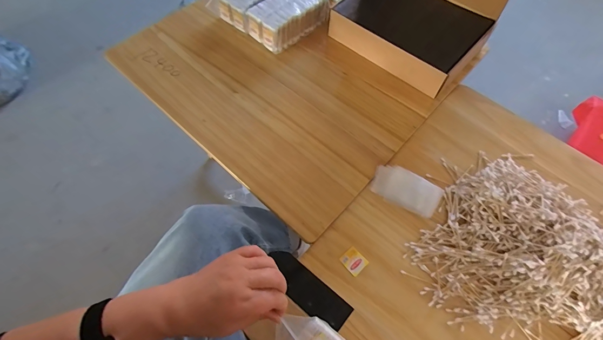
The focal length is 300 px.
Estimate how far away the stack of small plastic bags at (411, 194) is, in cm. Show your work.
Endpoints: (375, 173), (438, 205)
Physical size ≈ 14.9 cm
Size in the image = sqrt((438 - 375)^2 + (205 - 173)^2) = 71 px
Depth = focal length * physical size / size in the image = 300 * 14.9 / 71 = 63.0 cm
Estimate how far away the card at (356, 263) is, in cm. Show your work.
Endpoints: (344, 252), (362, 270)
Physical size ≈ 4.7 cm
Size in the image = sqrt((362 - 344)^2 + (270 - 252)^2) = 25 px
Depth = focal length * physical size / size in the image = 300 * 4.7 / 25 = 56.4 cm
